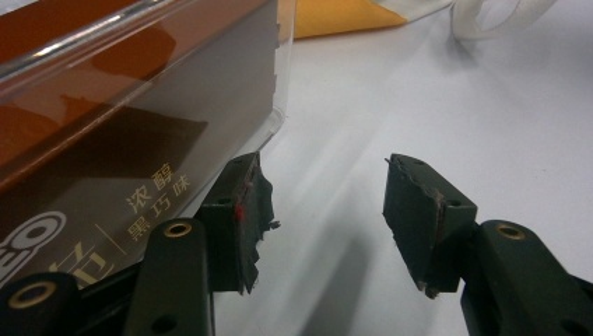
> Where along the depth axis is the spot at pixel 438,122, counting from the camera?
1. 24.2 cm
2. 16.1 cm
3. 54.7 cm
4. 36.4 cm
2
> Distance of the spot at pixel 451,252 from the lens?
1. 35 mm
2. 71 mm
2
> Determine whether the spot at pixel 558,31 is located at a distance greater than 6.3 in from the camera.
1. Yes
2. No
1
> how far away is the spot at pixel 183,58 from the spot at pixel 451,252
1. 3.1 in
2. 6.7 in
1
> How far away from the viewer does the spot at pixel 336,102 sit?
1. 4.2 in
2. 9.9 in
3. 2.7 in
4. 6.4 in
4
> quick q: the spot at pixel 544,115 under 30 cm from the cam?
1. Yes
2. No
1
